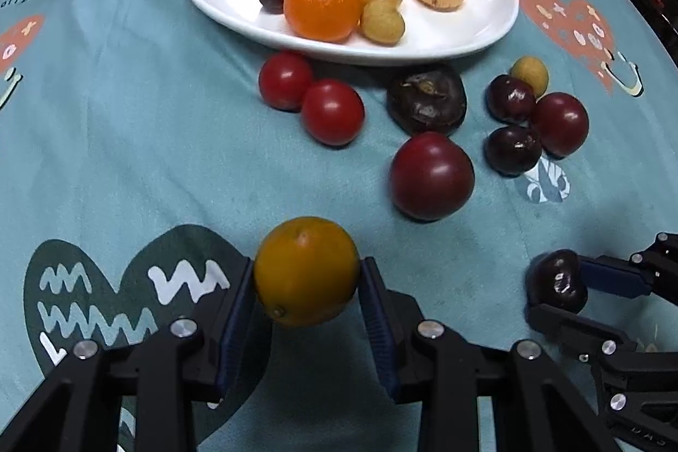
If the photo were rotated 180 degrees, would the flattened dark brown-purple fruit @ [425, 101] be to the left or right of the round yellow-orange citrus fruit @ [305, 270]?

left

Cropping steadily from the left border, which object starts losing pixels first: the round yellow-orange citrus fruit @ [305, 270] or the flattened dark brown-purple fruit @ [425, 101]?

the round yellow-orange citrus fruit

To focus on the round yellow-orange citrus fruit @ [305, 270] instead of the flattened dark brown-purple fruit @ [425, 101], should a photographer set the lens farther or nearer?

nearer

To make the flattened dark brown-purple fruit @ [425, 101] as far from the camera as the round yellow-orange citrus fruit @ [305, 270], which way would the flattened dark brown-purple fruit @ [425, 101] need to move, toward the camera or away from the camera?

toward the camera

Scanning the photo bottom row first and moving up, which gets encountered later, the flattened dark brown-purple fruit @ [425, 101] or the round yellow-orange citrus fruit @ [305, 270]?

the flattened dark brown-purple fruit

